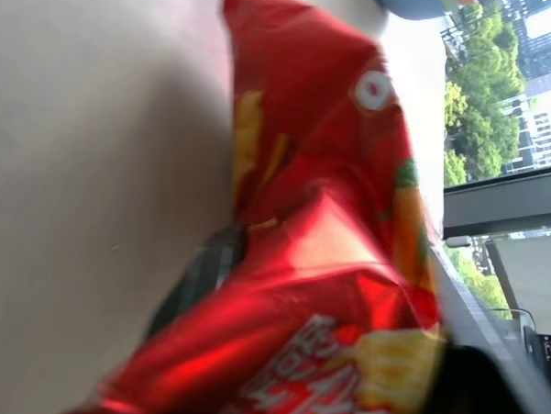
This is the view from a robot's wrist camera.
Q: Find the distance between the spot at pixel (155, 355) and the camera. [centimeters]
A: Estimated at 5.8 cm.
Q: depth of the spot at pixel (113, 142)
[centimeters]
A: Roughly 9.9 cm.
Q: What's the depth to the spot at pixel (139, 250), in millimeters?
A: Close to 99 mm.
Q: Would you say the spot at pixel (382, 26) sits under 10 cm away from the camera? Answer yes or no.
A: No.
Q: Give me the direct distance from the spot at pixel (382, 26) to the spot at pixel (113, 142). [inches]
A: ~11.3 in
